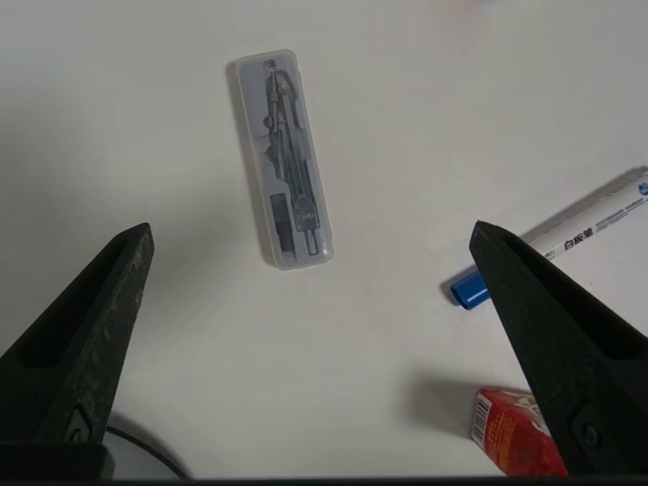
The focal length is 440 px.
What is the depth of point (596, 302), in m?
0.085
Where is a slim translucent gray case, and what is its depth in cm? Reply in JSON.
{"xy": [267, 71], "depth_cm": 25.9}
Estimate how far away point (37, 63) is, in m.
0.275
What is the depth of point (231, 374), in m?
0.274
